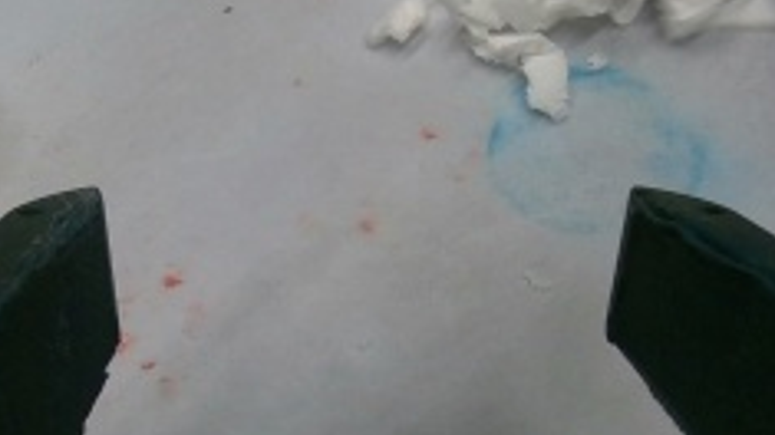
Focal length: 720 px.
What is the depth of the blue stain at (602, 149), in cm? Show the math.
True span ≈ 4.6 cm
Opposite edges: (489, 149), (710, 149)
Apparent span = 710 − 489 = 221 px
Depth = focal length × true span / apparent span = 720 × 4.6 / 221 = 15.0 cm
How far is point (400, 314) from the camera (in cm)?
14.5
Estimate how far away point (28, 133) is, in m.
0.203
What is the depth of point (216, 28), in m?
0.212
